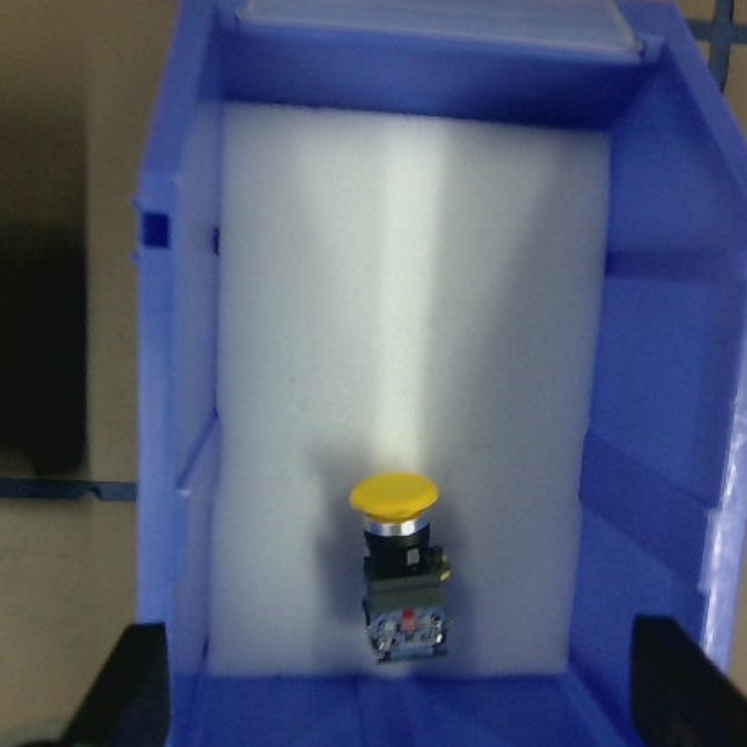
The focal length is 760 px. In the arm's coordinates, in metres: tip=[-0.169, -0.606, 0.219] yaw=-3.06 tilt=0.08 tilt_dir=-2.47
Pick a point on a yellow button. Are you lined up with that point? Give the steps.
Yellow button: pixel (389, 497)
Where the gripper would land: (339, 459)
Error right in the image: about 0.021 m
Error up in the image: about -0.015 m
Image right, in the arm's axes = (cos(yaw), sin(yaw)) = (cos(-3.06), sin(-3.06)) = (-0.997, -0.082)
Image up, in the arm's axes = (-sin(yaw), cos(yaw)) = (0.082, -0.997)
Move = error right * image right + error up * image up = 0.021 * (-0.997, -0.082) + (-0.015) * (0.082, -0.997) = (-0.022, 0.013) m
Goal = tip + move = (-0.169, -0.606) + (-0.022, 0.013) = (-0.191, -0.593) m
Distance to move = sqrt((-0.022)^2 + 0.013^2) = 0.026 m
Lined up (within 0.02 m)? 0.026 >= 0.02, so no
